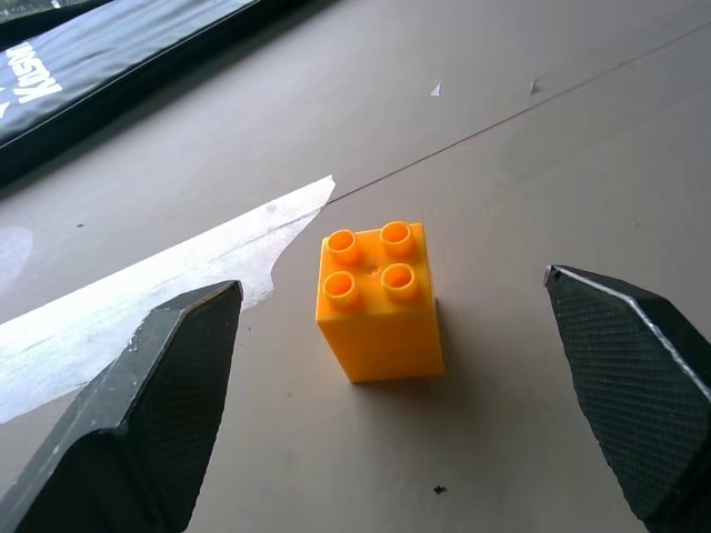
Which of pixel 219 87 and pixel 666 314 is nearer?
pixel 666 314

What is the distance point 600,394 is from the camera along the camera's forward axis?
0.080 m

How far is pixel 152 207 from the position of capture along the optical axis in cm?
23.0

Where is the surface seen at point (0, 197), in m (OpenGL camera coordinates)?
(-0.229, 0.046, -0.279)

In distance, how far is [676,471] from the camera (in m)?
0.063

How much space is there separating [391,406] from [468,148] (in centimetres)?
12.5

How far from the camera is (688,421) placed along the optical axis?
6.0 centimetres

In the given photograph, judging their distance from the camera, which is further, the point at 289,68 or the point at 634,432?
the point at 289,68

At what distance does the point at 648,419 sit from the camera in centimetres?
6.7

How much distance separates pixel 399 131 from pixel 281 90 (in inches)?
4.06

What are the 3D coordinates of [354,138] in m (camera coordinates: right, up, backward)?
(0.000, 0.067, -0.226)

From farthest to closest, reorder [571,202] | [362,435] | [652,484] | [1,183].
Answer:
[1,183] → [571,202] → [362,435] → [652,484]

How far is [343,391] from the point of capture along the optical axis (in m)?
0.137

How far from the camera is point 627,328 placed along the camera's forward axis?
0.239 feet

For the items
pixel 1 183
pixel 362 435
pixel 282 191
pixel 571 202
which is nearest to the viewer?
pixel 362 435

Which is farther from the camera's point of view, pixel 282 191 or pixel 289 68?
pixel 289 68

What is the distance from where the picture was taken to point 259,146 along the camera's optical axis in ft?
0.802

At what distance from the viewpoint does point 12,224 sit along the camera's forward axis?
255 millimetres

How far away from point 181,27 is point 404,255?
31.0 cm

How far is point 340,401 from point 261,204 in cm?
11.1

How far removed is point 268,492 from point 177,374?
70mm

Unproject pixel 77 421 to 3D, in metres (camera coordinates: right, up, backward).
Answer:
(-0.037, -0.020, -0.057)

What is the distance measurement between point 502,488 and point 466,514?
0.037 ft
